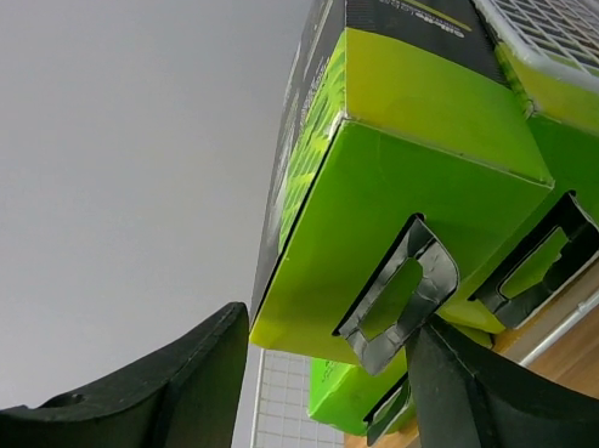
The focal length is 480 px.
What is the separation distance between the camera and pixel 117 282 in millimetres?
532

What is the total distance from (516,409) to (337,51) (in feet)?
0.327

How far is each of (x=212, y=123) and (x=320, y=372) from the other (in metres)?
0.243

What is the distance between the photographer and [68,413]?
0.063m

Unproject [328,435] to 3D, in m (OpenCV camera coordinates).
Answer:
(0.021, 0.154, 0.342)

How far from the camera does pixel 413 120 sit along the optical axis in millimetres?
104

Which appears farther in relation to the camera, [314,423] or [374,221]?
[314,423]

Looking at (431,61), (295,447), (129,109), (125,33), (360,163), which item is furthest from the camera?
(129,109)

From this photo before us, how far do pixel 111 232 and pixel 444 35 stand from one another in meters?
0.417

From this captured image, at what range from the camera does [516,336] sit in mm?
188

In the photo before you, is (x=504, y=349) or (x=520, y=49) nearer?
(x=520, y=49)

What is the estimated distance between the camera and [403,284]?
12.0 centimetres

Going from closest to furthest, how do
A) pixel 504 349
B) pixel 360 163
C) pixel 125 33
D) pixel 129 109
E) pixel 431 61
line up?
pixel 360 163 → pixel 431 61 → pixel 504 349 → pixel 125 33 → pixel 129 109

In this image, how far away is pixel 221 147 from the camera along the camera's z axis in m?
0.428

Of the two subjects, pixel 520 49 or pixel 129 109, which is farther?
pixel 129 109

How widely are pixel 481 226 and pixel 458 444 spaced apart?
53 mm

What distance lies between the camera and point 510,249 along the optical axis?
159 millimetres

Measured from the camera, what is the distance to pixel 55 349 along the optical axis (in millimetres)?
613

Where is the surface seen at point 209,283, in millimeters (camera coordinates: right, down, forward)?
(-99, 66, 536)

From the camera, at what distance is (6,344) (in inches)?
23.88

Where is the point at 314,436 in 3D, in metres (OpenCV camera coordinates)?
(0.011, 0.154, 0.339)

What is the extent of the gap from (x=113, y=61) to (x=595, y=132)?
351 millimetres

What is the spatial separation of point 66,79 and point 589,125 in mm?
379
